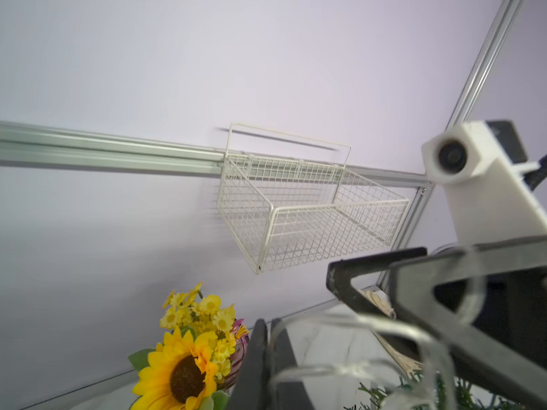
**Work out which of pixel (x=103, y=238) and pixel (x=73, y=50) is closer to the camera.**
Pixel (x=73, y=50).

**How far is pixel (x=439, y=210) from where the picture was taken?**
Approximately 729 millimeters.

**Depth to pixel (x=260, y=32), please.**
Approximately 315 millimeters.

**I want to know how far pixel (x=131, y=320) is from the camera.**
Approximately 401 millimeters.

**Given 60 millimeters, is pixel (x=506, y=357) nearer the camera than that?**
No.

